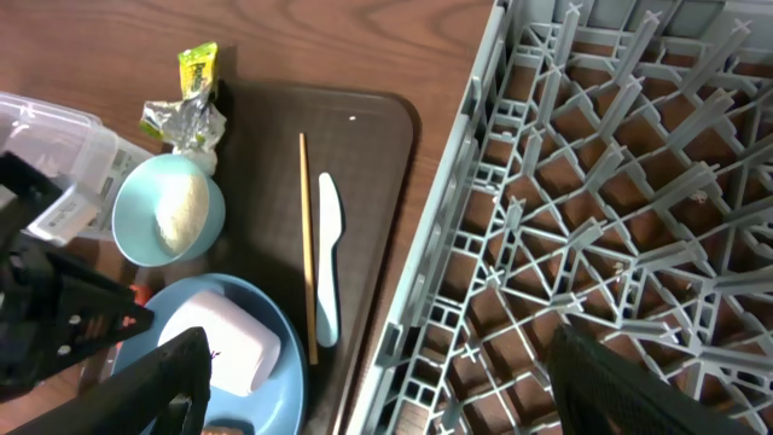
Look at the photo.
Prompt: Give the lateral move that would center the gripper on the light-blue cup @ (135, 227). (Unit: inches) Tell me briefly.
Response: About 11 inches left.

Prompt: Give the lateral move that would center the gripper on the blue plate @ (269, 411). (Unit: inches) Tell me briefly.
Response: About 4 inches left.

Prompt: Measured only along the gripper's pointing direction, how far away from the fingertips is the dark brown serving tray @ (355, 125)? (Unit: inches) Tell me briefly.
Response: Close to 14 inches.

Prompt: Please tell me the depth of the light-blue cup as seen from the camera. (Unit: inches) Tell me briefly.
Response: Estimated at 17 inches.

Prompt: Does the dark brown serving tray appear on the right-hand side relative to the gripper? Yes or no?
Response: No.

Prompt: How far is the blue plate from the tool's pointing line, up or down, in the wrist camera image? (Unit: inches) Tell me briefly.
Response: About 10 inches down.

Prompt: Would moving the gripper 3.8 inches in its pointing direction leave it still before the blue plate? Yes or no?
Response: Yes.

